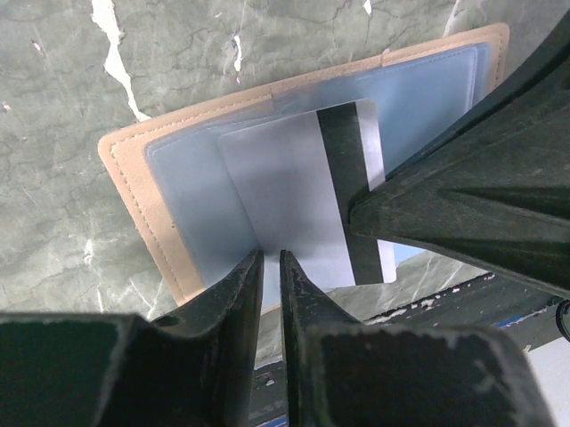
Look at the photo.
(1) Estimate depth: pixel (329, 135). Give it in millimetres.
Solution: ~128 millimetres.
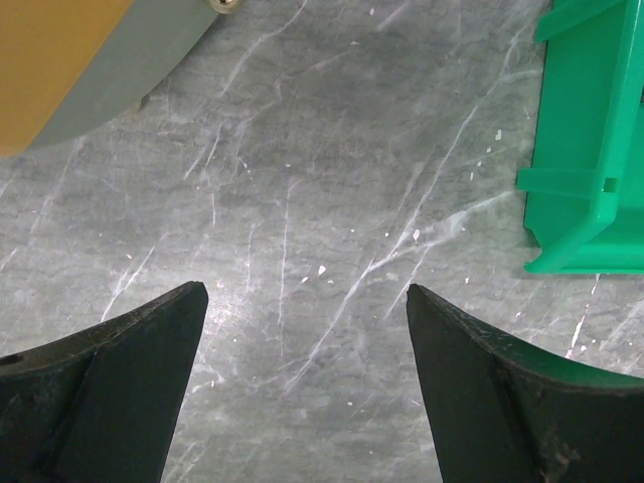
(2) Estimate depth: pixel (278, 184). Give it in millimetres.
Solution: ~253 millimetres.
